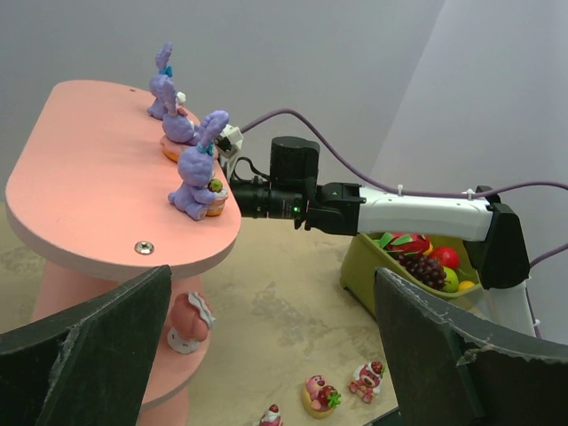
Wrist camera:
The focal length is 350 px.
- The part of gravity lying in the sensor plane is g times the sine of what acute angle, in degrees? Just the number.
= 60
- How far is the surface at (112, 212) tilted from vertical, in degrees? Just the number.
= 86
